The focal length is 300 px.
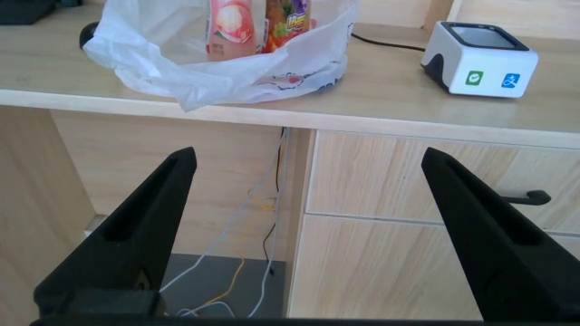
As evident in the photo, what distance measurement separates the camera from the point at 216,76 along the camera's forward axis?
0.28 m

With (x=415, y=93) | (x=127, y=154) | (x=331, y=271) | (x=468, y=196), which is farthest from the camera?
(x=127, y=154)

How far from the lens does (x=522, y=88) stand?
38.3 cm

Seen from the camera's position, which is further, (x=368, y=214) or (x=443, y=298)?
(x=443, y=298)

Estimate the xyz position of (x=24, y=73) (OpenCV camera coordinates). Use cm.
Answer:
(-35.7, -13.0, 39.7)

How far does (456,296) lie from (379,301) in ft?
0.50

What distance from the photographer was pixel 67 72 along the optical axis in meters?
0.41

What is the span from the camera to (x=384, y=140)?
1.206ft

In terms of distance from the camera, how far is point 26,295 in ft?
3.13

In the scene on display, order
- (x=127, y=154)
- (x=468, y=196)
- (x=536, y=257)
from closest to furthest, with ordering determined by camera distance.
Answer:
(x=536, y=257) → (x=468, y=196) → (x=127, y=154)

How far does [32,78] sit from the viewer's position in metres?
0.39

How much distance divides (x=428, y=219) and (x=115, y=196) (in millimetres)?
1127

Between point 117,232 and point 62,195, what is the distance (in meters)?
1.19

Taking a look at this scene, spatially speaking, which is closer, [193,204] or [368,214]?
[368,214]

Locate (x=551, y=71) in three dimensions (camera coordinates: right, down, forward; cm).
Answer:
(42.6, -15.9, 46.7)

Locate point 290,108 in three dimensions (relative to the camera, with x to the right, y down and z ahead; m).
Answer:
(0.003, -0.072, 0.348)

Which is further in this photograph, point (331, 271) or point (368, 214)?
point (331, 271)

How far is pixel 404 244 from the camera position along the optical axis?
1.629 feet

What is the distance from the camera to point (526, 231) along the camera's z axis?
8.5 cm

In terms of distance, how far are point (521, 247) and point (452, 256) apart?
505 mm

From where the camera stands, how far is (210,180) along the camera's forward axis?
1049mm

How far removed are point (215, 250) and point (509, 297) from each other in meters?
1.32

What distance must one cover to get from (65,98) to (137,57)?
0.16 metres
